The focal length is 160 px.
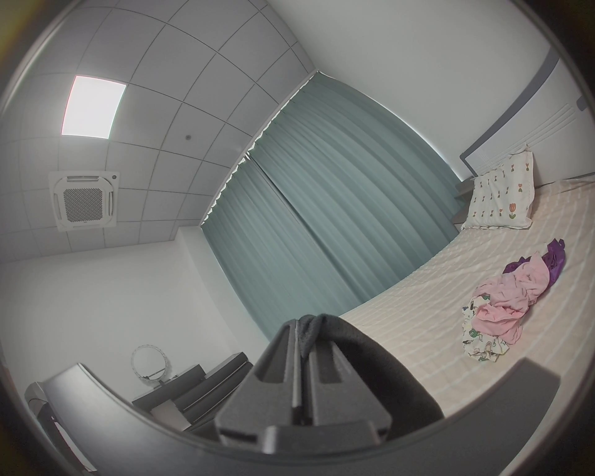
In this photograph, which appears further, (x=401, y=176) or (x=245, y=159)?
(x=245, y=159)

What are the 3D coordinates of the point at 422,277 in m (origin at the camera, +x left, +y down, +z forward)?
(-0.880, 0.274, 0.927)

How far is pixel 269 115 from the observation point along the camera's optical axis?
1928 millimetres

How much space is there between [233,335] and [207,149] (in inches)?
104.45

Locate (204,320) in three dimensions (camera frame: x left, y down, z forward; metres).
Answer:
(1.474, 1.312, 2.184)

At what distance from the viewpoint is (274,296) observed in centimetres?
222.4

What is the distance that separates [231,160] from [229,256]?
1.55 metres

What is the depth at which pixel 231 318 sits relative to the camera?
7.352 feet

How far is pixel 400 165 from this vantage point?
1375mm

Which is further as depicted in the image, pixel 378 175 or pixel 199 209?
pixel 199 209

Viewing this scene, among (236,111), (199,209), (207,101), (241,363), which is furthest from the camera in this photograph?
(199,209)

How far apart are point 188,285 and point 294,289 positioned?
1.85 meters

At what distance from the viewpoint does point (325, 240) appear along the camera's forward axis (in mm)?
1813

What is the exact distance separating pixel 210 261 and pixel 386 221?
2.76 meters

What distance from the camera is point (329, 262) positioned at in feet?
5.90

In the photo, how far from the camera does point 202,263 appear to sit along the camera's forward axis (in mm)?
2497

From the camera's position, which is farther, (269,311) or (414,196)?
(269,311)

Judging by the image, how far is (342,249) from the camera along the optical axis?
5.680 ft

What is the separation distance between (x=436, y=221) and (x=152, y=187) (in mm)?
3375

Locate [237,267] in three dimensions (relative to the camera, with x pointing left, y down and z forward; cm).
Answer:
(96.3, 47.4, 251.1)

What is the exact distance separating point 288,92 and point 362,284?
8.765ft

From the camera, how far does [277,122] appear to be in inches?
77.45

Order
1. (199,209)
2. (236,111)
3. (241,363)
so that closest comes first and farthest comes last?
(236,111), (241,363), (199,209)
